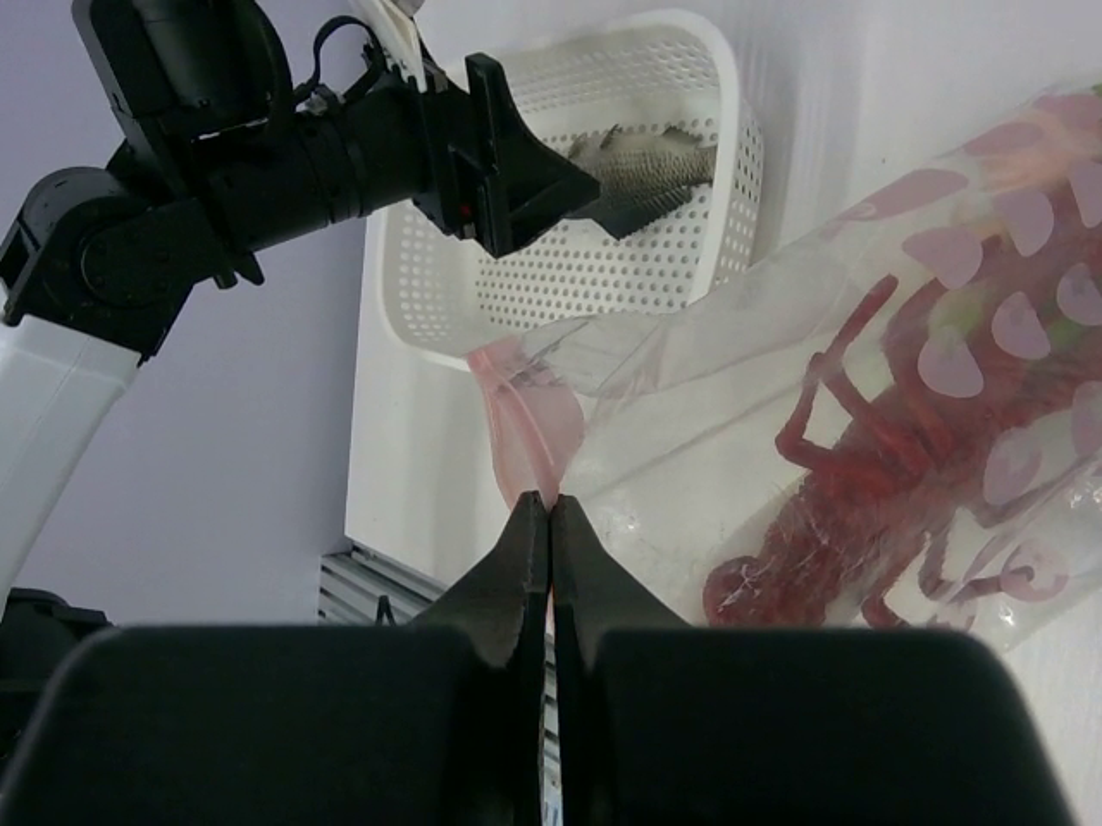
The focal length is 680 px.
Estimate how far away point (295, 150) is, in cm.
31.8
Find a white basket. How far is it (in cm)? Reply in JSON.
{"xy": [656, 69], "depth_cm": 45.6}
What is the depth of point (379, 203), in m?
0.36
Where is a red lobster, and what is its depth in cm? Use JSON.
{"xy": [908, 434], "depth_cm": 26.3}
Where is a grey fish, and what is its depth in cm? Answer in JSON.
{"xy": [648, 172], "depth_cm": 48.1}
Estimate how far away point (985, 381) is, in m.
0.27
